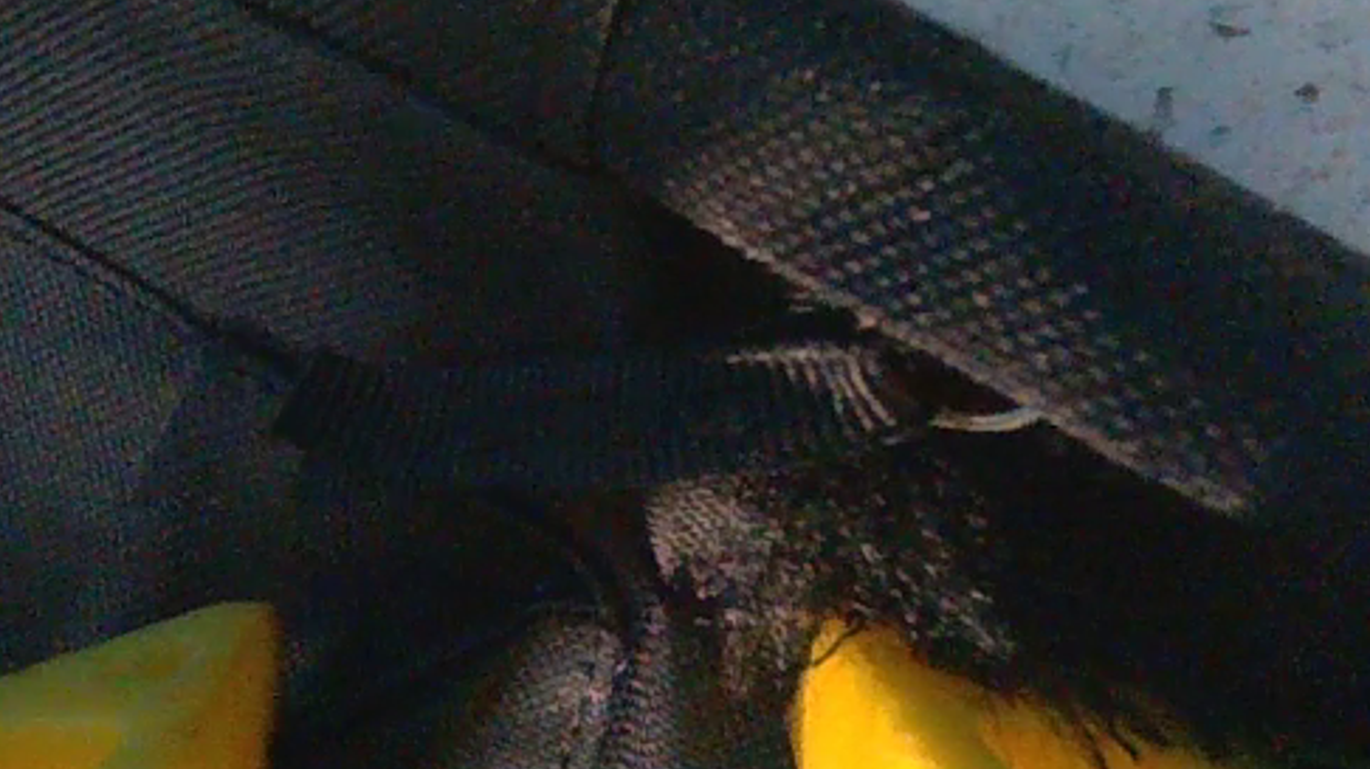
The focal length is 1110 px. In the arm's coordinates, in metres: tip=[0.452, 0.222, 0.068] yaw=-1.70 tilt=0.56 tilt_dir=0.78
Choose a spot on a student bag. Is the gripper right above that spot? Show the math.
Student bag: pixel (46, 184)
Spot straight below the gripper: (568, 631)
Gap right in the image ≈ -0.060 m
Gap up in the image ≈ 0.039 m
Image right, in the arm's axes = (cos(yaw), sin(yaw)) = (cos(-1.70), sin(-1.70)) = (-0.129, -0.992)
Image up, in the arm's axes = (-sin(yaw), cos(yaw)) = (0.992, -0.129)
Move = gap right * image right + gap up * image up = -0.060 * (-0.129, -0.992) + 0.039 * (0.992, -0.129) = (0.046, 0.054) m
New position = tip + move = (0.452, 0.222) + (0.046, 0.054) = (0.498, 0.276) m
Length of the move = sqrt(0.046^2 + 0.054^2) = 0.071 m
Lined up (within 0.02 m)? 0.071 >= 0.02, so no
